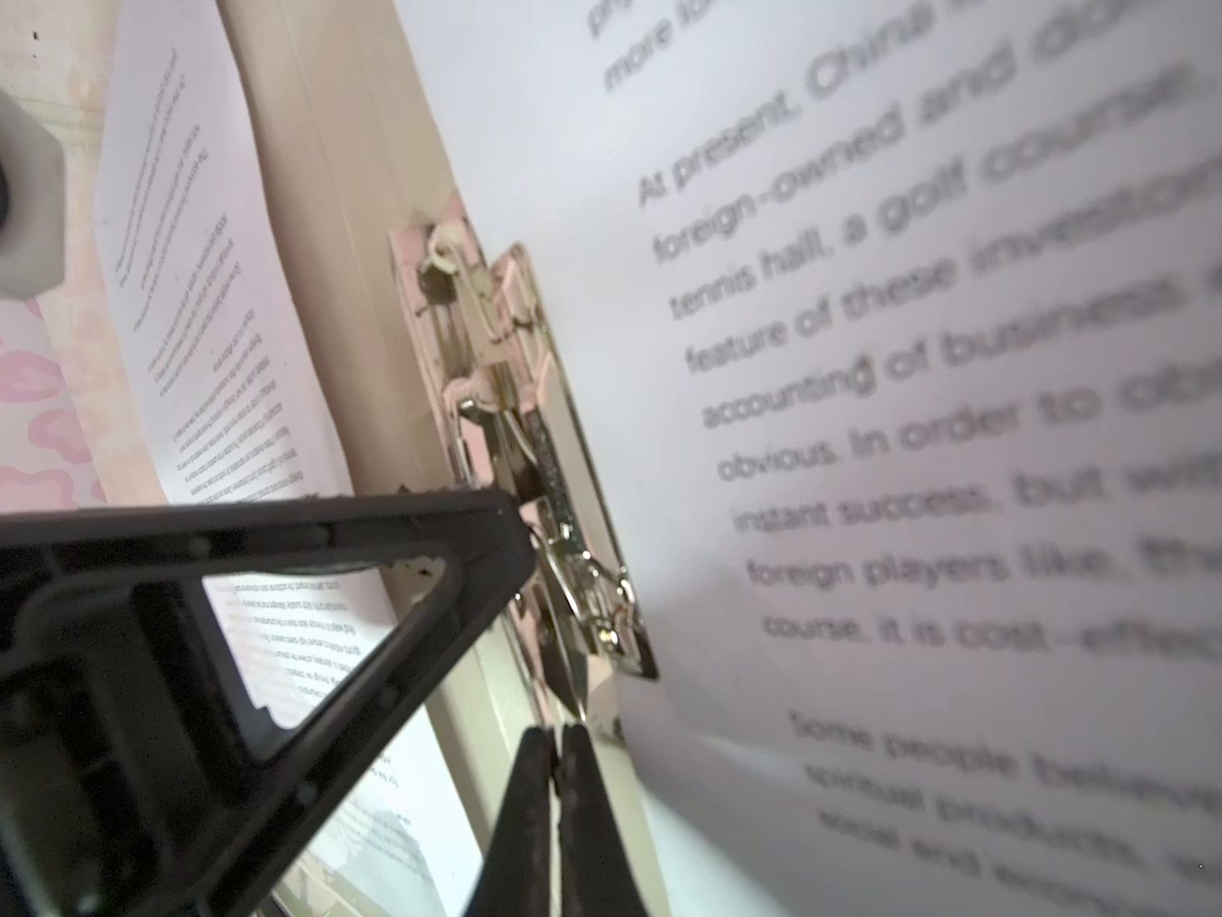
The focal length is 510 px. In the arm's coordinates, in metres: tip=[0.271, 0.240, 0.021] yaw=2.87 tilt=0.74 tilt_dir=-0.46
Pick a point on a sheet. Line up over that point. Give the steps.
Sheet: pixel (905, 240)
Spot straight below the gripper: (577, 725)
Offset right in the image ≈ 0.039 m
Offset up in the image ≈ 0.081 m
Image right, in the arm's axes = (cos(yaw), sin(yaw)) = (cos(2.87), sin(2.87)) = (-0.963, 0.268)
Image up, in the arm's axes = (-sin(yaw), cos(yaw)) = (-0.268, -0.963)
Move = offset right * image right + offset up * image up = 0.039 * (-0.963, 0.268) + 0.081 * (-0.268, -0.963) = (-0.059, -0.068) m
New position = tip + move = (0.271, 0.240) + (-0.059, -0.068) = (0.212, 0.172) m
Length of the move = sqrt((-0.059)^2 + (-0.068)^2) = 0.090 m
Lined up to begin with (within 0.02 m)? 0.090 >= 0.02, so no
